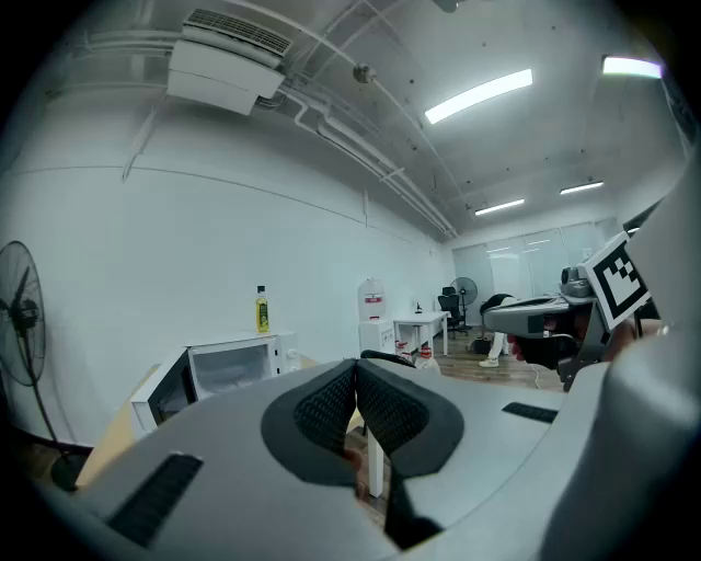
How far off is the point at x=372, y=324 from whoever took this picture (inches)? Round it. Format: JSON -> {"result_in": 69}
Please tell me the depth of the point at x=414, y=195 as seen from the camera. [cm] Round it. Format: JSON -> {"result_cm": 260}
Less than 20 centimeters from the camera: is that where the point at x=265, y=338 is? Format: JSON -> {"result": false}
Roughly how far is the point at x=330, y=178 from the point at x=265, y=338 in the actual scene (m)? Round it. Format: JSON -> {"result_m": 2.02}
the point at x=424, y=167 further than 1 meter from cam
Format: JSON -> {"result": true}
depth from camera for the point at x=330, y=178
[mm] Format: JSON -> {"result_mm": 1901}
